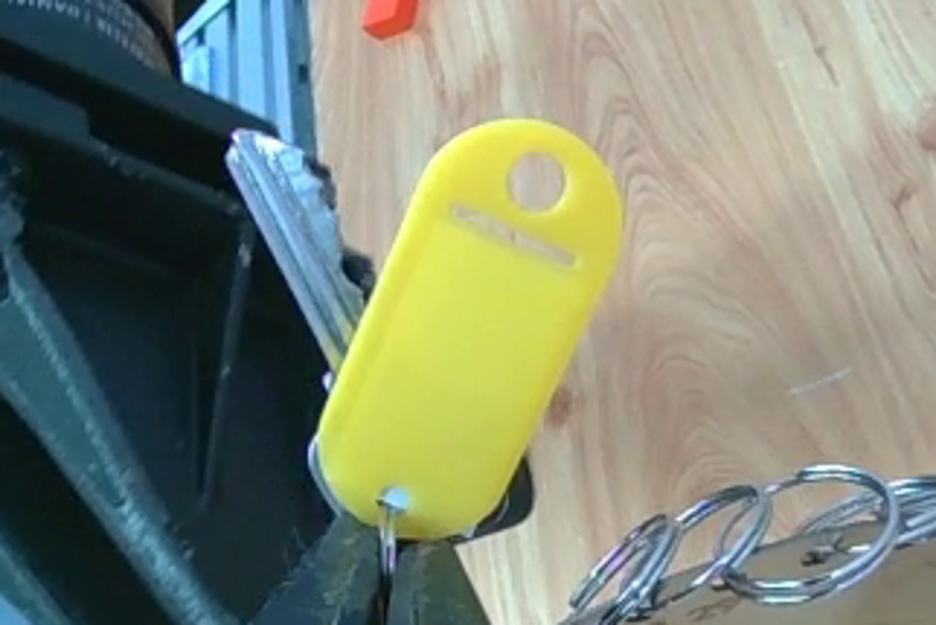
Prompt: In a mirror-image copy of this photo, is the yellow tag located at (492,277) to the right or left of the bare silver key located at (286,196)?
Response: Left

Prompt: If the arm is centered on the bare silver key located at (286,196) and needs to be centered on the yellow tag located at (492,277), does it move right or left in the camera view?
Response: Right

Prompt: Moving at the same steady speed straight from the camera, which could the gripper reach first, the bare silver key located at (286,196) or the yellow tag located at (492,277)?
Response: The yellow tag

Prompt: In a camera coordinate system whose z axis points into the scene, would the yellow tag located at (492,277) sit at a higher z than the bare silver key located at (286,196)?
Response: No

